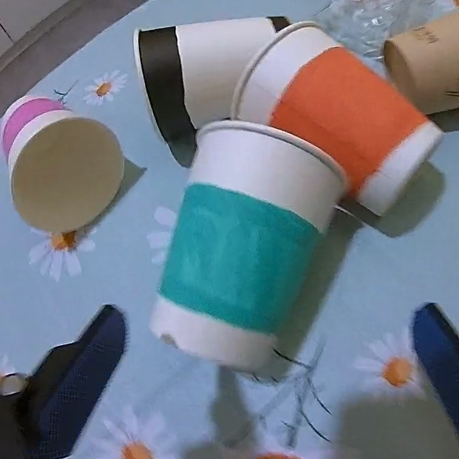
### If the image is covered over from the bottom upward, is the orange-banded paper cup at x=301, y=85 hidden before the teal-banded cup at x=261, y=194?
no

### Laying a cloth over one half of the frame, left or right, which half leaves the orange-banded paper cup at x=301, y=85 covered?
right

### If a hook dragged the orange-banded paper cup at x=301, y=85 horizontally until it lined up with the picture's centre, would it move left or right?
left

